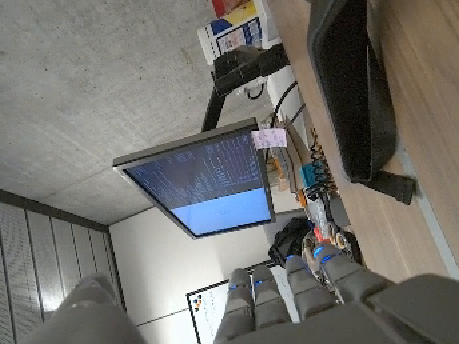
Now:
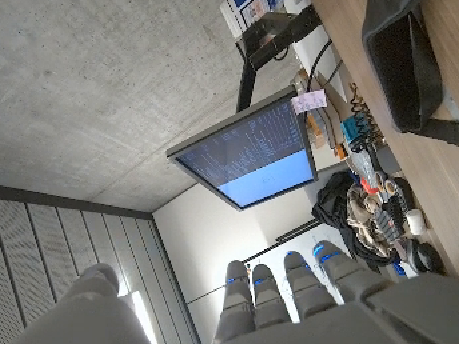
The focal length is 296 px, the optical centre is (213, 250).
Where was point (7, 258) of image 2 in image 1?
out of view
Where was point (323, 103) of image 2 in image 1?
[283, 143]
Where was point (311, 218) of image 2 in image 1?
[267, 258]
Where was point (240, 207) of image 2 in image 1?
[195, 235]
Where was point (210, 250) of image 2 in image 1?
[164, 275]
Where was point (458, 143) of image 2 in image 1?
[407, 202]
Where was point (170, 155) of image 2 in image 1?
[117, 164]
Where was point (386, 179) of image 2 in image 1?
[337, 232]
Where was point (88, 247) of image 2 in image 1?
[26, 250]
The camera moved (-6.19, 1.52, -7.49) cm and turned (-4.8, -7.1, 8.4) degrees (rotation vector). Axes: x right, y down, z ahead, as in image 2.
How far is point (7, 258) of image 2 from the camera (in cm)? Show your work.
In image 1: out of view, so can't triangulate
Depth by eye: about 148.6 cm
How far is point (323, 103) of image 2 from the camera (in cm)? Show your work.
In image 1: (283, 143)
Lens distortion: small, but non-square pixels can throw off triangulation
Depth by eye: about 73.7 cm
